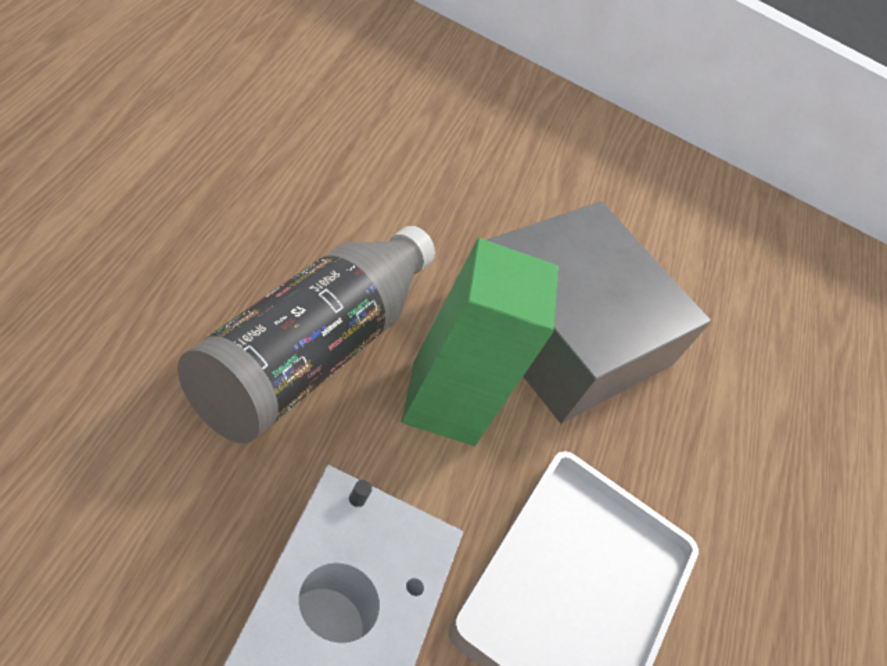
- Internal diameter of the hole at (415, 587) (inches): 0.4 inches
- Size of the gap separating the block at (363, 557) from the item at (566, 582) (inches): 0.8 inches
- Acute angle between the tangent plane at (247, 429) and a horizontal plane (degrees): 90°
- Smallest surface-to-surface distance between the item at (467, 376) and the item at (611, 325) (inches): 1.2 inches
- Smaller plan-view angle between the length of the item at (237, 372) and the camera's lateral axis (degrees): 54°
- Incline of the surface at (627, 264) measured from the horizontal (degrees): 0°
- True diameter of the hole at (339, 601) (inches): 1.6 inches
